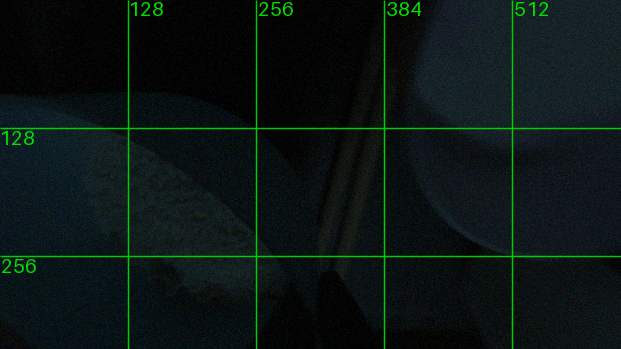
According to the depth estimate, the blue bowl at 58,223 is 4.4 in from the camera.
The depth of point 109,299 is 4.8 in.
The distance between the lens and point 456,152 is 5.5 in.
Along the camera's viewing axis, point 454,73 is 4.9 in out.
